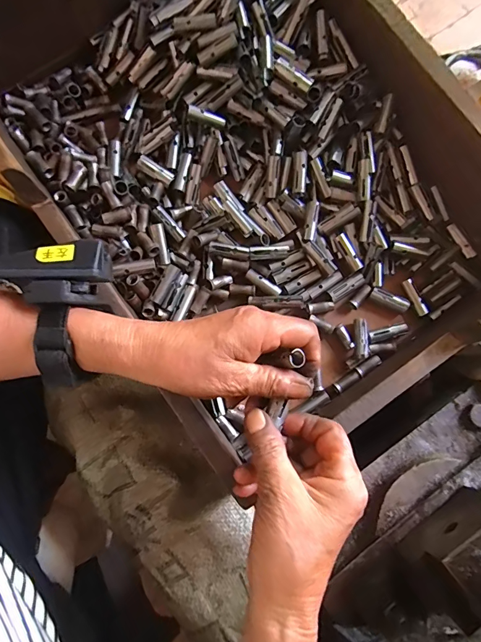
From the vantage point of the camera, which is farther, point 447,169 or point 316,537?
point 447,169

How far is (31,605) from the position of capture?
0.304 metres

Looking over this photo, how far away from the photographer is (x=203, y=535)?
1.090ft

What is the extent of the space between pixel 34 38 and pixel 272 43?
0.704 feet

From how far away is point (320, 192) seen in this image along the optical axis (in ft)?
1.181

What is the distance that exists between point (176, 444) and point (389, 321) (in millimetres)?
235

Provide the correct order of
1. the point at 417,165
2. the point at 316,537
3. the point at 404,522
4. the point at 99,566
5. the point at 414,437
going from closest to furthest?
1. the point at 316,537
2. the point at 404,522
3. the point at 414,437
4. the point at 417,165
5. the point at 99,566

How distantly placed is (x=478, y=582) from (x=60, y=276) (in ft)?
1.051

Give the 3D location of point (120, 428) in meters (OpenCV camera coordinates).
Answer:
(-0.111, 0.100, 0.356)

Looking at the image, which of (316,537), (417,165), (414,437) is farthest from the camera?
(417,165)

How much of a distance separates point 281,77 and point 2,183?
11.58 inches

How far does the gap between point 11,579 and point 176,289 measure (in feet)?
0.873

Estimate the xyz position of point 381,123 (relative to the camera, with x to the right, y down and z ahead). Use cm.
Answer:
(12.5, -17.6, 34.0)

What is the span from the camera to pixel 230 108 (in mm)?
354

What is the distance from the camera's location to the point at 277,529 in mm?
221

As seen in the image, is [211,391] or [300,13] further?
[300,13]

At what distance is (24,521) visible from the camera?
1.373 feet

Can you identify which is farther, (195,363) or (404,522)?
(404,522)

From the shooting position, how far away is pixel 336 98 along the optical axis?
340 millimetres

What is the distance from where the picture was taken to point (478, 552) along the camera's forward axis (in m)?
0.233

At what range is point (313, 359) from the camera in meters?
0.270

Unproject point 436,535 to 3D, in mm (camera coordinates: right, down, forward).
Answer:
(135, 148, 264)

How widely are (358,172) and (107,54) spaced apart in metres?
0.269
